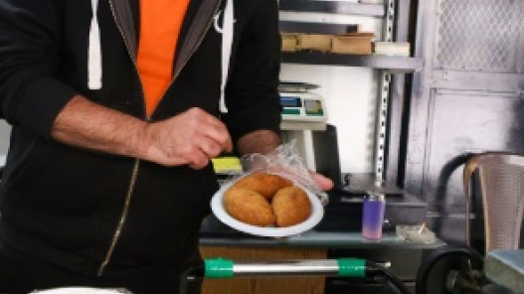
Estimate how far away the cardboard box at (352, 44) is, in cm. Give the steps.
Edge pixels: (330, 42), (374, 44)
Actual span: about 23.1 cm
Span in the image = sqrt((374 - 330)^2 + (44 - 42)^2) = 44 px
Focal length: about 560 px
Depth = focal length * actual span / span in the image = 560 * 23.1 / 44 = 294.0 cm
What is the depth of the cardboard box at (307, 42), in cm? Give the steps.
Edge pixels: (281, 42), (331, 42)
Actual span: about 26.5 cm
Span in the image = 331 - 281 = 50 px
Depth = focal length * actual span / span in the image = 560 * 26.5 / 50 = 296.8 cm
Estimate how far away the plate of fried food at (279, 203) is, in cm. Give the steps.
Edge pixels: (213, 195), (326, 195)
Actual span: about 34.6 cm
Span in the image = 326 - 213 = 113 px
Depth = focal length * actual span / span in the image = 560 * 34.6 / 113 = 171.5 cm
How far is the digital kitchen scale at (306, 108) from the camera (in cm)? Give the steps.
Edge pixels: (280, 104), (325, 104)
Actual span: about 24.8 cm
Span in the image = 325 - 280 = 45 px
Depth = focal length * actual span / span in the image = 560 * 24.8 / 45 = 308.6 cm
